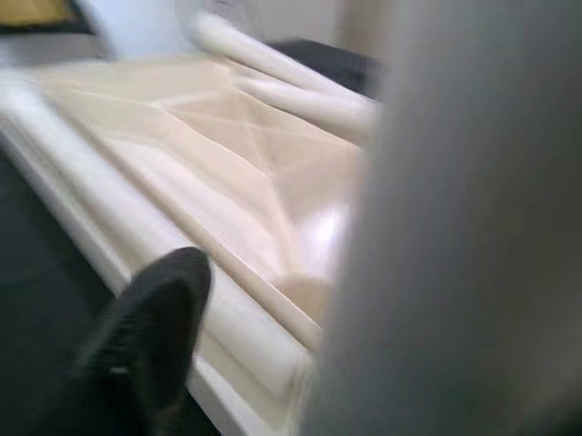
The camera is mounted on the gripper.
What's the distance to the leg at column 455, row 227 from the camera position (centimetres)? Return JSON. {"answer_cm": 6.5}
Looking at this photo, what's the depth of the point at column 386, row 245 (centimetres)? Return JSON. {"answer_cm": 7.5}
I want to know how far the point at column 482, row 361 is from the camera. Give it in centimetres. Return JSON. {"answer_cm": 7.0}
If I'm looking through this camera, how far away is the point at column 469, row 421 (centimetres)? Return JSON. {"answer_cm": 7.6}
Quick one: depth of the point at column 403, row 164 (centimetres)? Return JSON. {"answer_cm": 6.9}
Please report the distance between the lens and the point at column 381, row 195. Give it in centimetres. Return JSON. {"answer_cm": 7.5}
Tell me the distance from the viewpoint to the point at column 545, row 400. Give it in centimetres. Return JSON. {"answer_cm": 6.8}
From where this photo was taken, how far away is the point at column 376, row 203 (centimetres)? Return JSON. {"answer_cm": 7.6}
